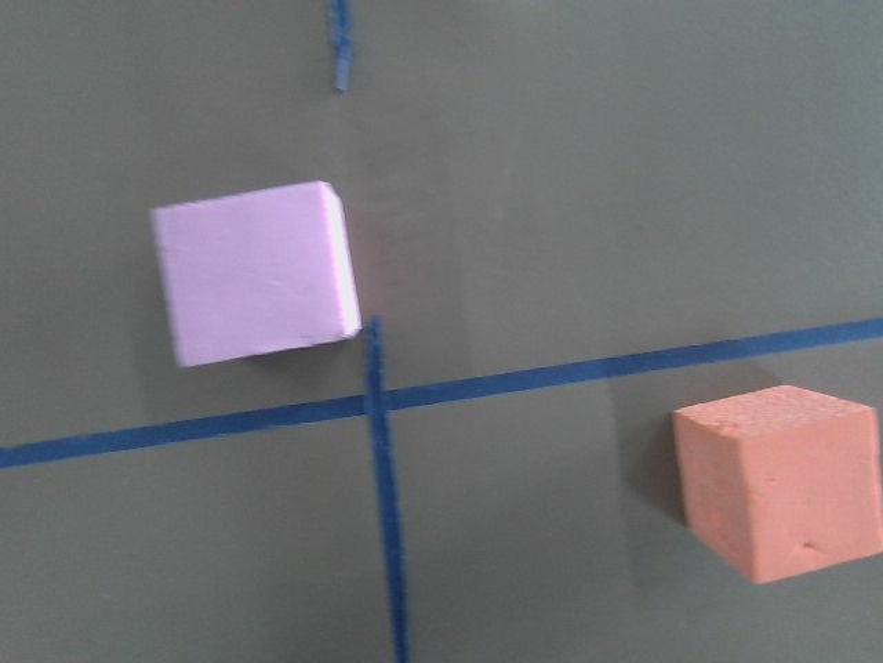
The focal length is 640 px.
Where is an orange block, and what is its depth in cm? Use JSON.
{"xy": [780, 477], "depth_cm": 25.6}
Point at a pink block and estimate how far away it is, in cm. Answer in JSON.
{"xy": [255, 272], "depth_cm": 23.6}
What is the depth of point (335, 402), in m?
0.301
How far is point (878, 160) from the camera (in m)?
0.314
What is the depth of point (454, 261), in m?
0.301
